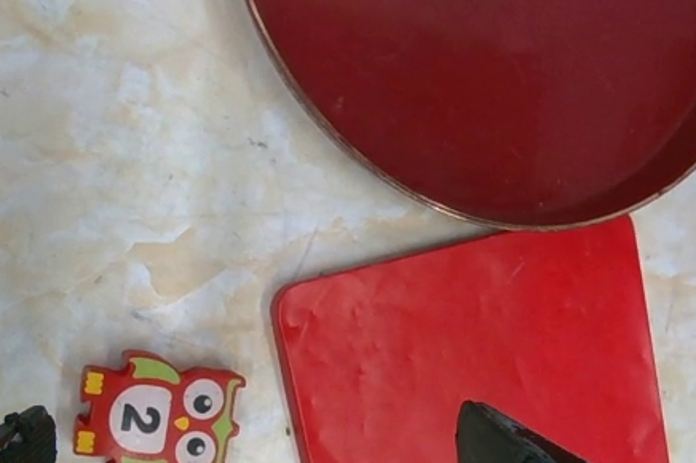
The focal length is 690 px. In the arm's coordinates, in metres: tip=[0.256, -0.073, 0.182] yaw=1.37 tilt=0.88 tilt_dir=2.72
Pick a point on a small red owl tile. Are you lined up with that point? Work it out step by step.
Small red owl tile: pixel (157, 427)
Where the gripper would land if lowered vertically: (163, 370)
Error right in the picture ≈ -0.003 m
Error up in the picture ≈ -0.024 m
Picture right, in the arm's axes = (cos(yaw), sin(yaw)) = (cos(1.37), sin(1.37)) = (0.199, 0.980)
Picture up, in the arm's axes = (-sin(yaw), cos(yaw)) = (-0.980, 0.199)
Move = error right * picture right + error up * picture up = -0.003 * (0.199, 0.980) + (-0.024) * (-0.980, 0.199) = (0.023, -0.008) m
New position = tip + move = (0.256, -0.073) + (0.023, -0.008) = (0.279, -0.081) m
Distance to move = sqrt(0.023^2 + (-0.008)^2) = 0.024 m
Lined up (within 0.02 m)? 0.024 >= 0.02, so no
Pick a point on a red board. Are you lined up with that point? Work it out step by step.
Red board: pixel (500, 320)
Where the gripper would land if lowered vertically: (163, 370)
Error right in the picture ≈ 0.170 m
Error up in the picture ≈ 0.022 m
Picture right, in the arm's axes = (cos(yaw), sin(yaw)) = (cos(1.37), sin(1.37)) = (0.199, 0.980)
Picture up, in the arm's axes = (-sin(yaw), cos(yaw)) = (-0.980, 0.199)
Move = error right * picture right + error up * picture up = 0.170 * (0.199, 0.980) + 0.022 * (-0.980, 0.199) = (0.012, 0.171) m
New position = tip + move = (0.256, -0.073) + (0.012, 0.171) = (0.268, 0.098) m
Distance to move = sqrt(0.012^2 + 0.171^2) = 0.171 m
Lined up (within 0.02 m)? 0.171 >= 0.02, so no
